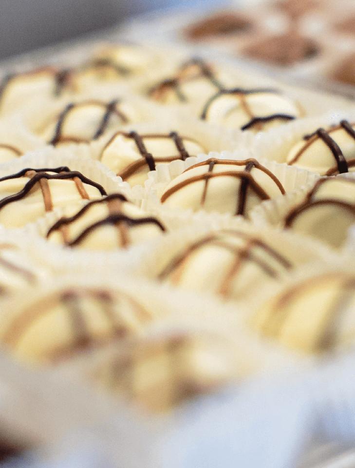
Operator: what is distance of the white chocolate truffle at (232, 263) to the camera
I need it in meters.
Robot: 0.194 m
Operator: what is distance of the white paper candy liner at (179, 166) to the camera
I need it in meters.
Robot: 0.252 m
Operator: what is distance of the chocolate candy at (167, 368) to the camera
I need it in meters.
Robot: 0.165 m
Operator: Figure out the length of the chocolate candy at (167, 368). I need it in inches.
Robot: 1.0 in
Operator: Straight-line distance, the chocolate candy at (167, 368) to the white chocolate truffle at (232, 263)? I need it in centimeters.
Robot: 3.7 cm
